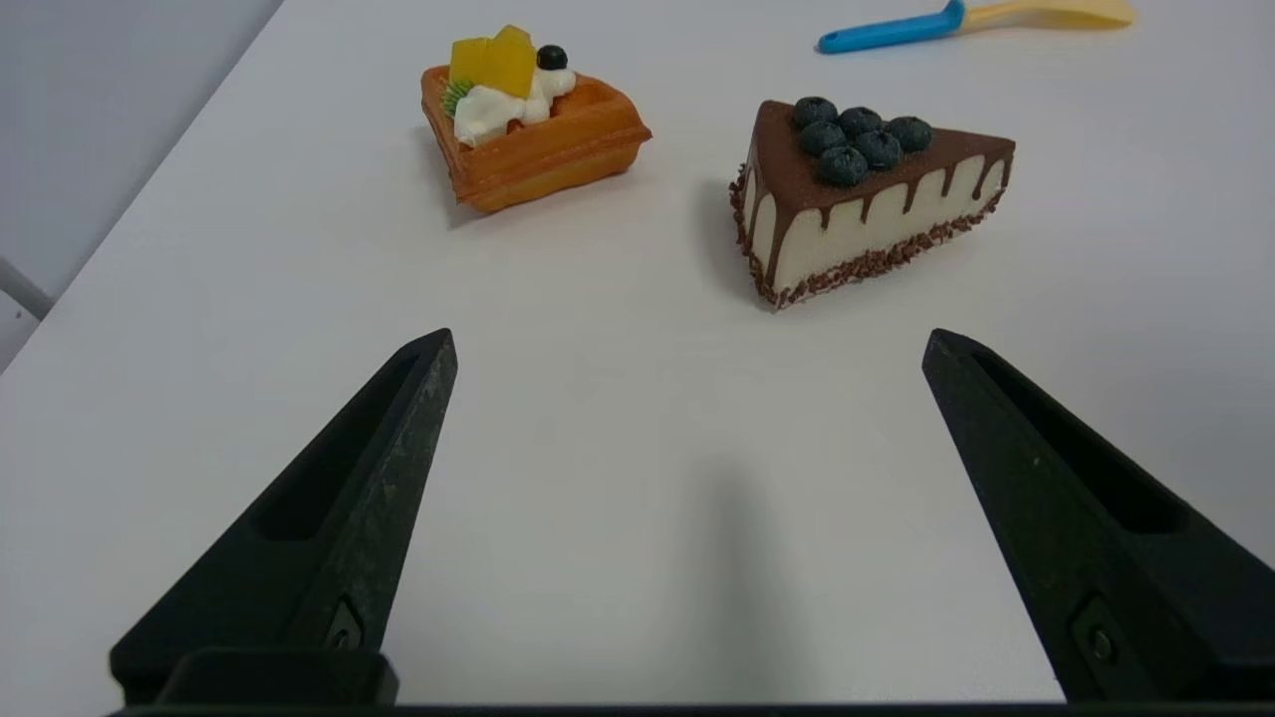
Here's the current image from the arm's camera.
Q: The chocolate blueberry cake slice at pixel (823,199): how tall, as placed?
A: The chocolate blueberry cake slice at pixel (823,199) stands 0.050 meters high.
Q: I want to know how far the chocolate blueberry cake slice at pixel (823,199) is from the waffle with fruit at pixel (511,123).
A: The 3D distance between the chocolate blueberry cake slice at pixel (823,199) and the waffle with fruit at pixel (511,123) comes to 0.132 meters.
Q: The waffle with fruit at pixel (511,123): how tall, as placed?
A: In this pose, the height of the waffle with fruit at pixel (511,123) is 0.057 meters.
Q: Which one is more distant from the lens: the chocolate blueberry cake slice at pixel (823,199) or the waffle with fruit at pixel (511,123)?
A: Of the chocolate blueberry cake slice at pixel (823,199) and the waffle with fruit at pixel (511,123), the more distant from the viewpoint is the waffle with fruit.
